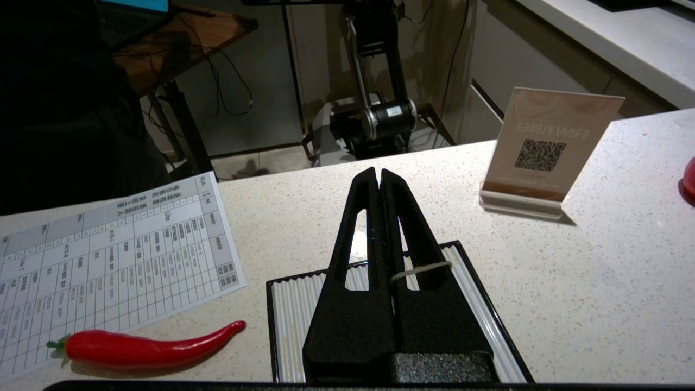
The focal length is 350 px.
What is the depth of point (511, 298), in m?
0.366
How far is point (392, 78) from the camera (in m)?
1.287
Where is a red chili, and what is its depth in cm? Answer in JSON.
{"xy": [114, 351], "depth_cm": 31.8}
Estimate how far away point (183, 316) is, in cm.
36.6
